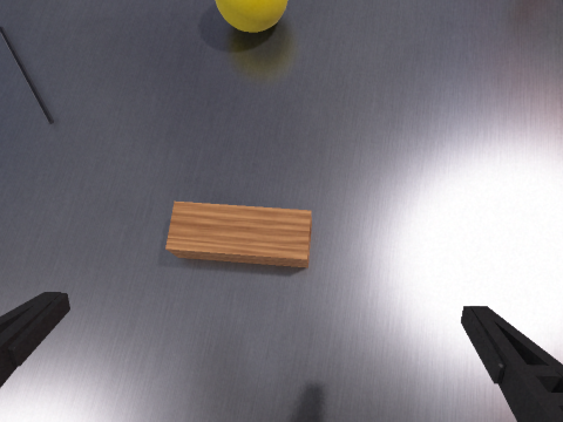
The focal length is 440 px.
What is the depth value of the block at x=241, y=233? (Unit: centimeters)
Approx. 20.8 cm
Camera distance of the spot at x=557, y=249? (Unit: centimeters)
Approx. 21.2 cm
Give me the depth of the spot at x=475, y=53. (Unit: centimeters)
Approx. 25.1 cm
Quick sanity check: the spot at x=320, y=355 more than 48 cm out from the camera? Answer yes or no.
No
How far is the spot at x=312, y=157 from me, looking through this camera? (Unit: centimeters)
Approx. 23.9 cm
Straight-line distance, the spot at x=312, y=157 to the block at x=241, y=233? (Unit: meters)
Approx. 0.062 m
